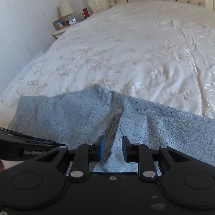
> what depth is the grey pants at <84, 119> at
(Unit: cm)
27.9 cm
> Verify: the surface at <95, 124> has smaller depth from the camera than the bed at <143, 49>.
yes
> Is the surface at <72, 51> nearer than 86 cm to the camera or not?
yes
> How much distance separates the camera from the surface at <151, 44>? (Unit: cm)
42.8 cm
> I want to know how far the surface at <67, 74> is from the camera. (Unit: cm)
43.8 cm
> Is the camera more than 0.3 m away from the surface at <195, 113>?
no
